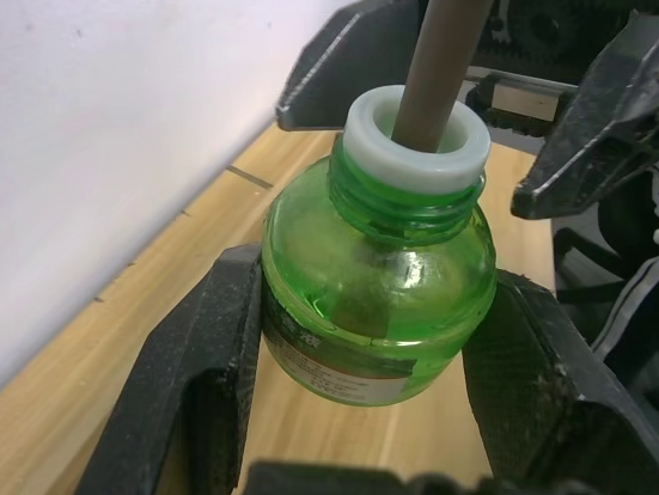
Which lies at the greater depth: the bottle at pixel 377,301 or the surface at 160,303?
The surface at 160,303
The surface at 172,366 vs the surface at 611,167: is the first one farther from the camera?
No
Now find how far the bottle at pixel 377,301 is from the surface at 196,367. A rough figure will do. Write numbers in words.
Three centimetres
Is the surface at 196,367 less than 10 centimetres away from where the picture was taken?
Yes
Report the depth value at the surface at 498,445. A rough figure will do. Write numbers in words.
Eight centimetres
